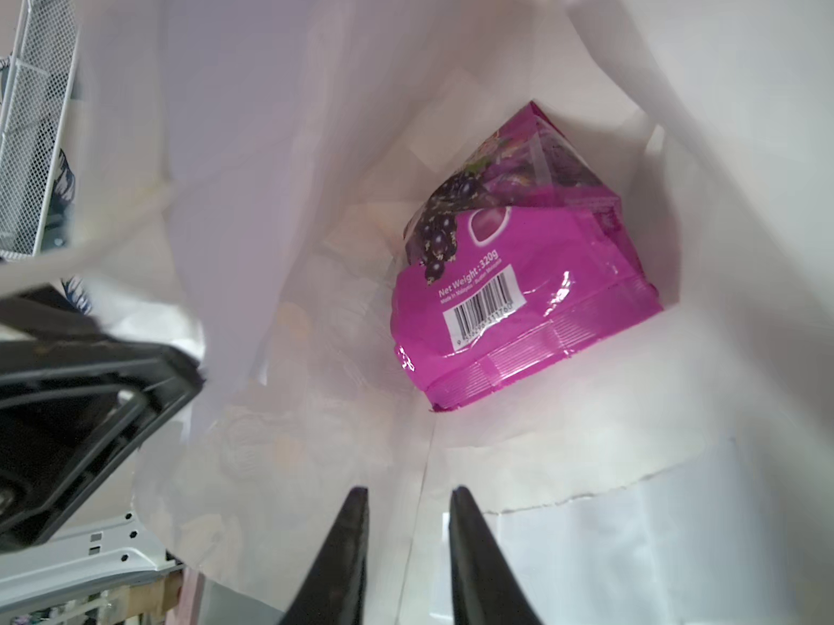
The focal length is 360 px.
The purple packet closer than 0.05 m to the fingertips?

No.

